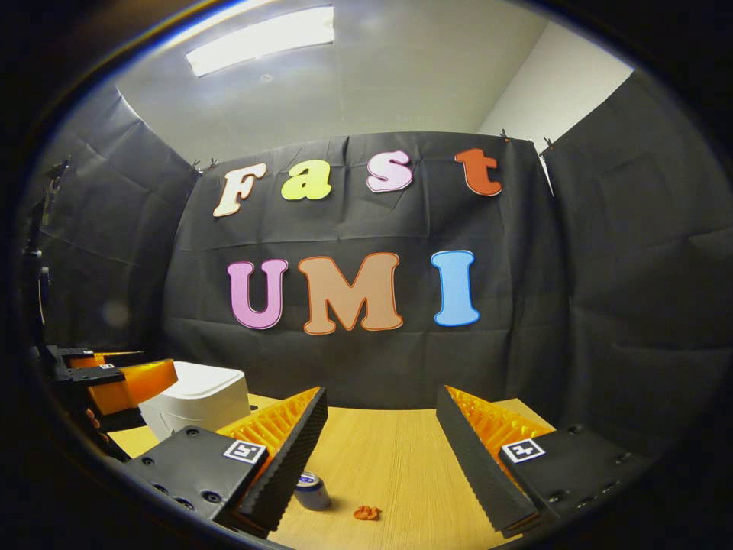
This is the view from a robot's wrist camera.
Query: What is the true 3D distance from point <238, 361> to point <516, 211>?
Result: 130.6 centimeters.
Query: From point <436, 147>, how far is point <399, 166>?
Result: 23.2 centimeters.
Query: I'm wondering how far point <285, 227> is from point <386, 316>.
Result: 56.9 centimeters.
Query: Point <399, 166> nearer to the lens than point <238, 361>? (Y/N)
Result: N.
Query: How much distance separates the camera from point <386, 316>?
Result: 81.5 centimeters.
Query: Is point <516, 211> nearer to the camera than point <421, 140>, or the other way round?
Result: Point <516, 211>.
